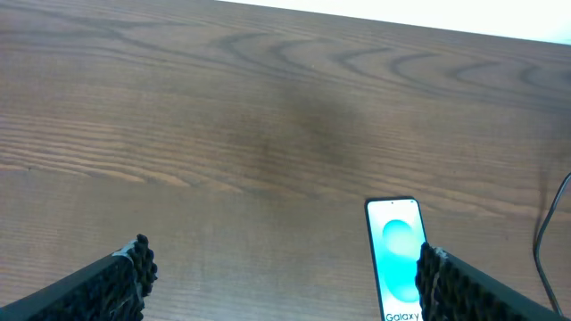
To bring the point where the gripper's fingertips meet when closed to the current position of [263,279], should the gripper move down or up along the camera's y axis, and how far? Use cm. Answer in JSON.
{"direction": "down", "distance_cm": 11.4}

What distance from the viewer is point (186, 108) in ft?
1.442

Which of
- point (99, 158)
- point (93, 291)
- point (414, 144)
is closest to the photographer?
point (93, 291)

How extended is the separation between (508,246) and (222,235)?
39.2cm

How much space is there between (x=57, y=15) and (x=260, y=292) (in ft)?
1.835

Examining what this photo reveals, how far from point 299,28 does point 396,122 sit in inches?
9.44

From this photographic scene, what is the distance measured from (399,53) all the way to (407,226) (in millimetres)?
307

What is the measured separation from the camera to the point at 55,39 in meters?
0.469

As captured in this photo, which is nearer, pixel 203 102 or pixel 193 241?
pixel 193 241

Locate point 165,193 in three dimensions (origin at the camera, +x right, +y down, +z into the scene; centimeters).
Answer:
(-16.5, 4.5, 38.9)

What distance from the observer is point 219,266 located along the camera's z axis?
36.1cm

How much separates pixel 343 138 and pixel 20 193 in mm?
444

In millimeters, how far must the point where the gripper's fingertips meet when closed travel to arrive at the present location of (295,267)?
291

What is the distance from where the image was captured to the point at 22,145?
15.71 inches

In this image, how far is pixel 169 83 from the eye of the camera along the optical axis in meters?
0.454

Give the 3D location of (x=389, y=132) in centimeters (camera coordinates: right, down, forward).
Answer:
(15.8, -4.4, 45.1)

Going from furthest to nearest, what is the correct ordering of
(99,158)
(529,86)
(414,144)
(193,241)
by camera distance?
(529,86), (414,144), (99,158), (193,241)

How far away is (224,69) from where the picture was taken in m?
0.471

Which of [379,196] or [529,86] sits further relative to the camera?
[529,86]

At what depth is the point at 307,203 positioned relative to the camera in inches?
15.71

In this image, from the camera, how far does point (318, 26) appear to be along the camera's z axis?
0.521 metres

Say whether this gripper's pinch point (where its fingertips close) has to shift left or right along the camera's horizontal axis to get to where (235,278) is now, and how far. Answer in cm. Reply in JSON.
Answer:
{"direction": "left", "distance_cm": 6.4}

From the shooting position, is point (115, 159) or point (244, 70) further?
point (244, 70)

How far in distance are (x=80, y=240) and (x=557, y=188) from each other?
2.218 ft

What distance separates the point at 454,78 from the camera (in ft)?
1.646

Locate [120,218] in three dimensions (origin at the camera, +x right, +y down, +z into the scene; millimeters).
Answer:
(-216, 75, 373)

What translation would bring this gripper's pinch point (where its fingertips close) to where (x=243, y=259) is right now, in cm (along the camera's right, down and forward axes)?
(-5.6, 9.2, 27.1)
